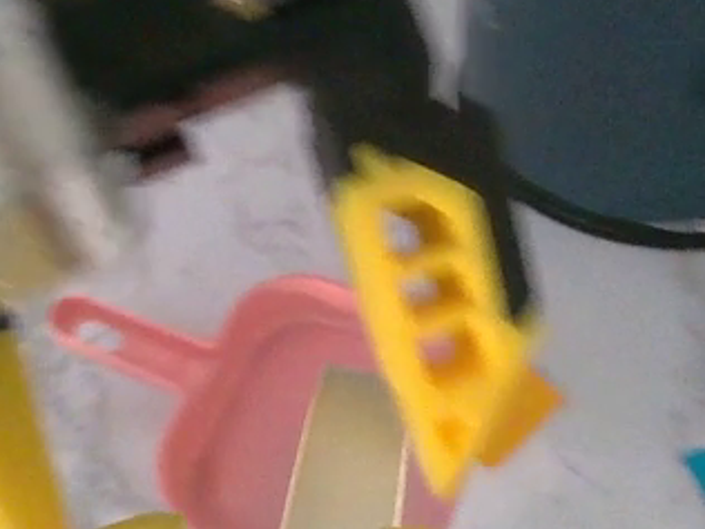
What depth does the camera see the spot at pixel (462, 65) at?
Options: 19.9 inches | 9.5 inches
19.9 inches

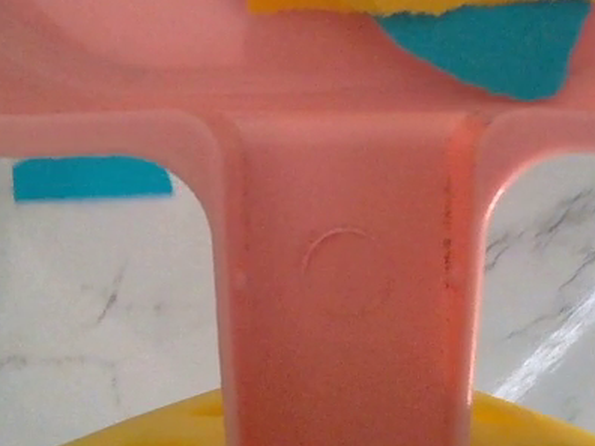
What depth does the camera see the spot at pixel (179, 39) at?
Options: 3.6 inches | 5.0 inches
3.6 inches

